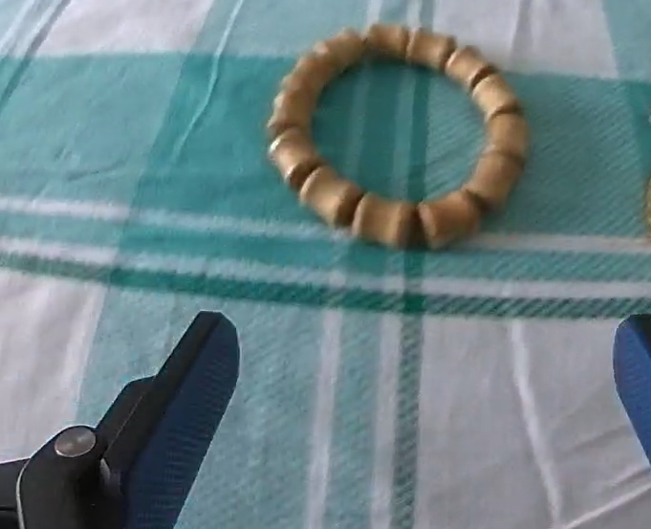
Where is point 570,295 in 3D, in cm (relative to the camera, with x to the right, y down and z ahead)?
(7.1, 1.0, 16.2)

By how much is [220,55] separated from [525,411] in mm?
168

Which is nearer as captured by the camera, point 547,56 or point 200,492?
point 200,492

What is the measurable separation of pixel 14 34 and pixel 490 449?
0.260m

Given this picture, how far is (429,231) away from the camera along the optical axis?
0.540 ft

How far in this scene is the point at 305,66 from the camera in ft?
0.640

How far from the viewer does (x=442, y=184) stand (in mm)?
183

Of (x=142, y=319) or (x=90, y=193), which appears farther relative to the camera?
(x=90, y=193)

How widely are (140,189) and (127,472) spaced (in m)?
0.130

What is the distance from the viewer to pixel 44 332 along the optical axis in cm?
16.9

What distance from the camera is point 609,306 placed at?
0.159m

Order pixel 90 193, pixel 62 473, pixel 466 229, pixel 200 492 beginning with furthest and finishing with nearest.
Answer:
1. pixel 90 193
2. pixel 466 229
3. pixel 200 492
4. pixel 62 473

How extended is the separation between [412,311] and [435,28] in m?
0.120

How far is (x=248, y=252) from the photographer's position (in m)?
0.177

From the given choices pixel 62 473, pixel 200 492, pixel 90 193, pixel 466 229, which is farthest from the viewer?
pixel 90 193

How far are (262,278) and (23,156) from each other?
0.110 meters

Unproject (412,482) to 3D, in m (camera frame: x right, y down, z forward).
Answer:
(0.020, 0.056, 0.143)

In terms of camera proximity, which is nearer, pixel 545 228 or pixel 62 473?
pixel 62 473

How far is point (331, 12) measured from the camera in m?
0.225

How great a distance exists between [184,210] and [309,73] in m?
0.063

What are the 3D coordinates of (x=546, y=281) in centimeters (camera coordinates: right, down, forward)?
(6.4, 0.6, 16.5)

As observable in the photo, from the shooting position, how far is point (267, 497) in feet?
0.474

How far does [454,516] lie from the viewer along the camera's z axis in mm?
138
